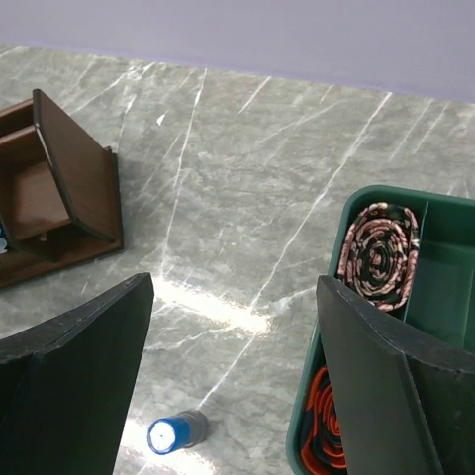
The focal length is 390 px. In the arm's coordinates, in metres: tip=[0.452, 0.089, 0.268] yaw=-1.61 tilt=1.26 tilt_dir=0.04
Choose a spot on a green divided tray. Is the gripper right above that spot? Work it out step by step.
Green divided tray: pixel (466, 235)
Where the gripper would land: (305, 348)
Error right in the picture ≈ 0.153 m
Error up in the picture ≈ 0.093 m
Picture right, in the arm's axes = (cos(yaw), sin(yaw)) = (cos(-1.61), sin(-1.61)) = (-0.039, -0.999)
Picture up, in the arm's axes = (-sin(yaw), cos(yaw)) = (0.999, -0.039)
Move = error right * picture right + error up * picture up = 0.153 * (-0.039, -0.999) + 0.093 * (0.999, -0.039) = (0.087, -0.156) m
New position = tip + move = (0.452, 0.089) + (0.087, -0.156) = (0.539, -0.067) m
Length of the move = sqrt(0.087^2 + (-0.156)^2) = 0.179 m
Lined up (within 0.02 m)? 0.179 >= 0.02, so no
